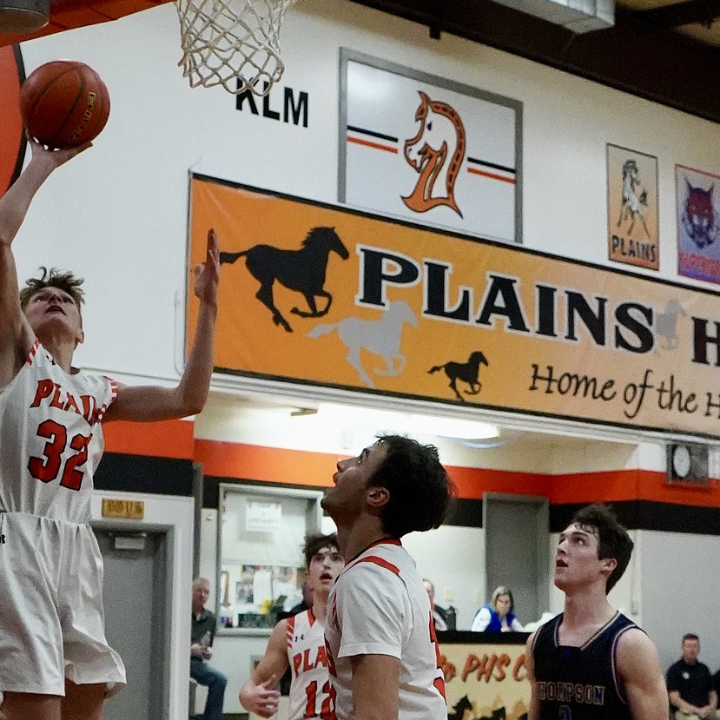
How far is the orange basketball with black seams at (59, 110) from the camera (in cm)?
423.0
